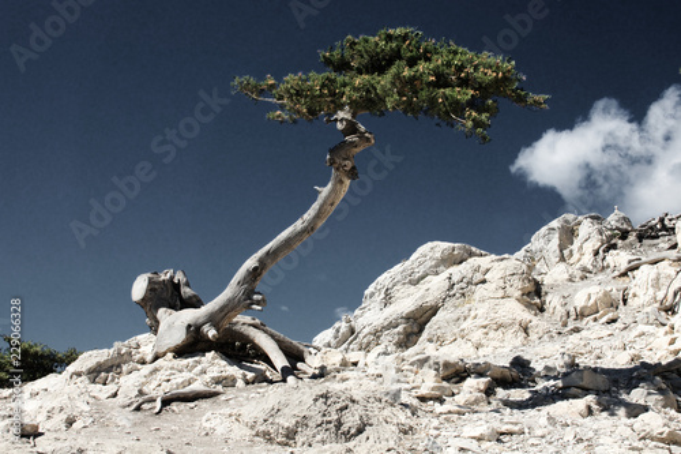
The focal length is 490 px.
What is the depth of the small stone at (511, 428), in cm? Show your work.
Edge pixels: (497, 429), (525, 429)
Physical span ≈ 38.9 cm
Span in the image = 525 - 497 = 28 px
Distance from the camera = focal length * physical span / span in the image = 490 * 38.9 / 28 = 680.8 cm
